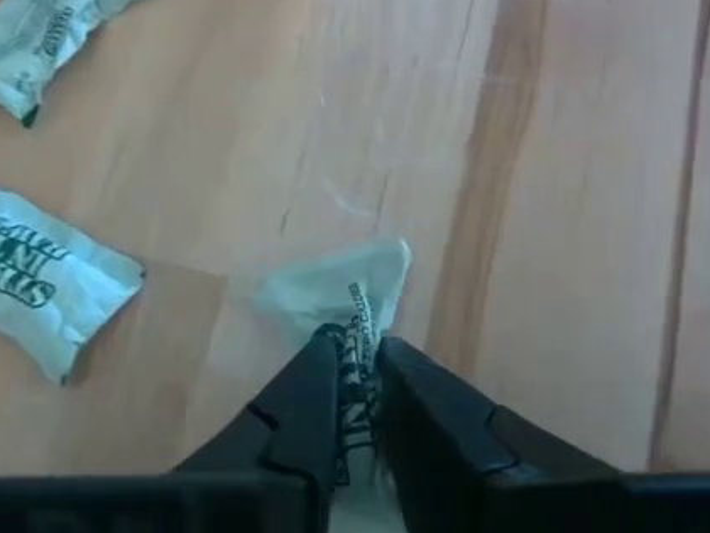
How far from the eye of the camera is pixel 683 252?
0.374 ft

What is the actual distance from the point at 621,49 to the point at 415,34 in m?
0.046

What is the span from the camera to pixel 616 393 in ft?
0.351

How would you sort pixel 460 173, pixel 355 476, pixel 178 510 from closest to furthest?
pixel 178 510, pixel 355 476, pixel 460 173

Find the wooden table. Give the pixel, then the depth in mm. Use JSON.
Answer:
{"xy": [592, 173], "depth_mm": 120}

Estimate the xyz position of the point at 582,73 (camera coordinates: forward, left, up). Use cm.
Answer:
(12.6, -5.0, 4.3)

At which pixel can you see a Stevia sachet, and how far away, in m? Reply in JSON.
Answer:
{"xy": [347, 310], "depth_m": 0.114}

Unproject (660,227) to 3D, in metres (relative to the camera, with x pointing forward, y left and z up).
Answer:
(0.116, -0.062, 0.008)

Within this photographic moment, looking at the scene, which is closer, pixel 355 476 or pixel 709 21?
pixel 355 476

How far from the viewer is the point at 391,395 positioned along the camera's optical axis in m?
0.097

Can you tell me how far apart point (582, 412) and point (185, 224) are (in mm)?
90

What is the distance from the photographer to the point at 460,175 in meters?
0.121

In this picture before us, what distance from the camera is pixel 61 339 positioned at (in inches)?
4.33

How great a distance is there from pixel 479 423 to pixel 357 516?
1.55 inches

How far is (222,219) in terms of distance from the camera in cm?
12.2

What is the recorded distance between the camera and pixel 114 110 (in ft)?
0.431

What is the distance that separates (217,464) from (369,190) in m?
0.076

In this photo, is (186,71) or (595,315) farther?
(186,71)

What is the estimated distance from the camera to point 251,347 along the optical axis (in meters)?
0.113
